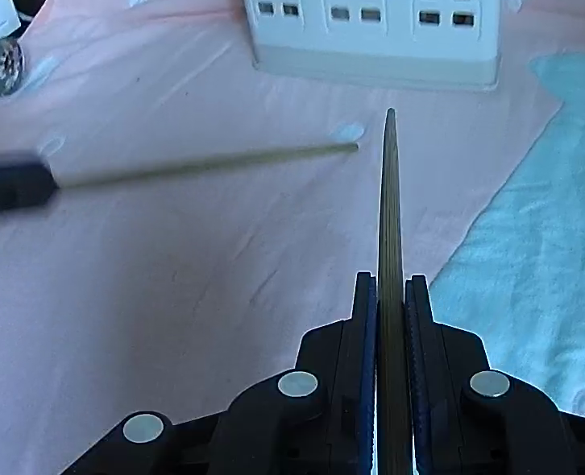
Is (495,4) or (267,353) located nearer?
(267,353)

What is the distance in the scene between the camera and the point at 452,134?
0.286 m

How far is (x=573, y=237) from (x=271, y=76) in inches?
9.86

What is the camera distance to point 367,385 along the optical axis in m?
0.084

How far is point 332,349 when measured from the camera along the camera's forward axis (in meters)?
0.094

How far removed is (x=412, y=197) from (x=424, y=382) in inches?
7.20

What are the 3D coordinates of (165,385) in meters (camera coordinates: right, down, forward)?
(-0.058, 0.066, 0.209)

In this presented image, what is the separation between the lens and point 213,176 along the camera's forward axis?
0.297m

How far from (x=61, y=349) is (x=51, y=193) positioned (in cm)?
9.0

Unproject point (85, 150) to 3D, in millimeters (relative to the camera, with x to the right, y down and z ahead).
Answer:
(-157, -59, 345)

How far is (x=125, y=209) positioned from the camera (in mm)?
291

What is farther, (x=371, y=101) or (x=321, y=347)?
(x=371, y=101)

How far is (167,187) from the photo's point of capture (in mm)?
299

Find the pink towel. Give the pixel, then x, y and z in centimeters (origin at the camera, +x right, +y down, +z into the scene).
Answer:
(192, 262), at (-5.2, 1.3, 25.4)

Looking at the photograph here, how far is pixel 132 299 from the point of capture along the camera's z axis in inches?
9.63

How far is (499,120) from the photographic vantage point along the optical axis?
286 mm

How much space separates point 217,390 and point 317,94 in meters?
0.219
